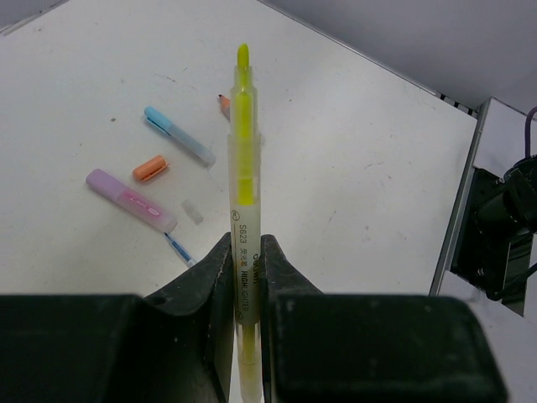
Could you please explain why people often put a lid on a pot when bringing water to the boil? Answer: A lid traps heat and steam, so the water boils sooner and less energy is used.
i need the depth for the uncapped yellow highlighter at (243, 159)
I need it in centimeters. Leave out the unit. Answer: 9.7
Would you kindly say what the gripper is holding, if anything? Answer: A yellow highlighter
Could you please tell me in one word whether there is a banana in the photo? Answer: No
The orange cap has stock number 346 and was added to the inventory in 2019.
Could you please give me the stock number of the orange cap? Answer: Stock number 346
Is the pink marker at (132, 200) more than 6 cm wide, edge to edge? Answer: No
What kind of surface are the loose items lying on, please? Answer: A white, flat surface
